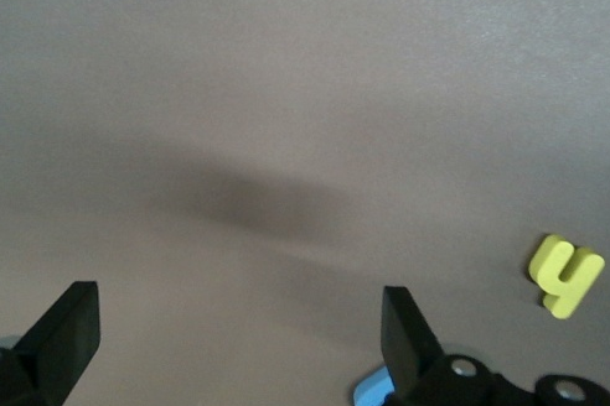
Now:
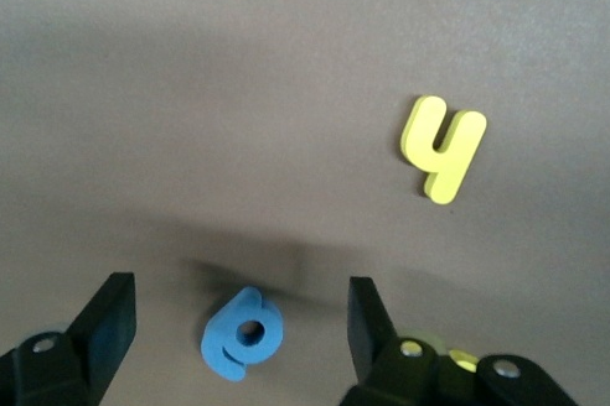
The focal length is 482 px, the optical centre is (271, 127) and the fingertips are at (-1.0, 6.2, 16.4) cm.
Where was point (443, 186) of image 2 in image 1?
[562, 306]
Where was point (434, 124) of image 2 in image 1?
[562, 261]
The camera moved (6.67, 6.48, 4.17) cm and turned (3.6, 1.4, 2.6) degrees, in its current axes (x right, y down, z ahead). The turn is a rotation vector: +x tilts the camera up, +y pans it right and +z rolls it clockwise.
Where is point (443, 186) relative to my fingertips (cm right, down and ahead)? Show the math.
In image 1: (562, 306)
Lens distortion: small
With the camera's turn undone = (562, 306) rotated by (-3.6, -1.4, -2.6) degrees = (562, 325)
Disparity in y = 325 - 186 = 139 px
Pixels from centre = 325 - 127 = 198 px
Depth = (focal length * move down - pixels from centre * move ahead) / disparity = (482 * 6.48 - 198 * 4.17) / 139 = (3123.36 - 825.66) / 139 = 2297.7 / 139 = 16.5 cm
Right of the camera = (x - centre x) * depth / focal length = (443 - 271) * 16.5 / 482 = 5.9 cm
Down from the camera = (y - centre y) * depth / focal length = (186 - 127) * 16.5 / 482 = 2.0 cm
Offset = (right, down, depth) - fingertips = (5.9, 2.0, 16.5) - (-1.0, 6.2, 16.4) = (6.9, -4.2, 0.1) cm
Between the fingers? no
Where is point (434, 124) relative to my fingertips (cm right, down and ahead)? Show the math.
In image 1: (562, 261)
Lens distortion: small
With the camera's turn undone = (562, 261) rotated by (-3.6, -1.4, -2.6) degrees = (558, 279)
Disparity in y = 279 - 124 = 155 px
Pixels from centre = 279 - 127 = 152 px
Depth = (focal length * move down - pixels from centre * move ahead) / disparity = (482 * 6.48 - 152 * 4.17) / 155 = (3123.36 - 633.84) / 155 = 2489.52 / 155 = 16.1 cm
Right of the camera = (x - centre x) * depth / focal length = (434 - 271) * 16.1 / 482 = 5.4 cm
Down from the camera = (y - centre y) * depth / focal length = (124 - 127) * 16.1 / 482 = -0.1 cm
Offset = (right, down, depth) - fingertips = (5.4, -0.1, 16.1) - (-1.0, 6.2, 16.4) = (6.4, -6.3, -0.3) cm
Between the fingers? no
